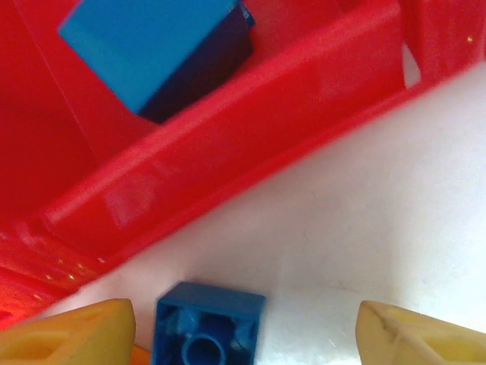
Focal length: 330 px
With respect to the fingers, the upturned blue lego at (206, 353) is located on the left.
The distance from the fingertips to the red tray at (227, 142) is 5.1 centimetres.
